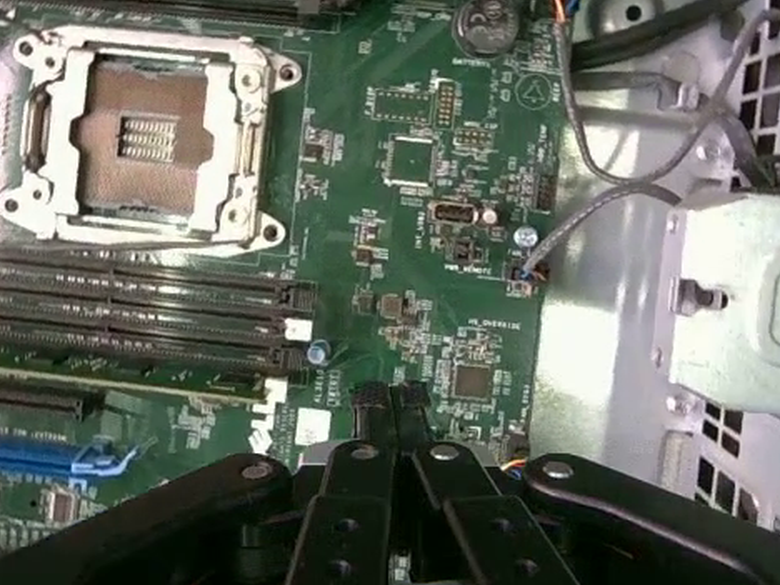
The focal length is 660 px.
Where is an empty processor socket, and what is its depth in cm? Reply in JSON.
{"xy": [144, 140], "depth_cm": 23.1}
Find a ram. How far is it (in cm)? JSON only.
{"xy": [79, 362], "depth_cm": 22.8}
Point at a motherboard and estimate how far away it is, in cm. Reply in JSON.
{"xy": [410, 165], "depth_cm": 22.9}
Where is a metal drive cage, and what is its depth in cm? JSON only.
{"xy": [779, 302], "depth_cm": 14.5}
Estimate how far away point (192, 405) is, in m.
0.233
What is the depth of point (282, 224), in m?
0.230
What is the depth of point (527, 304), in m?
0.228
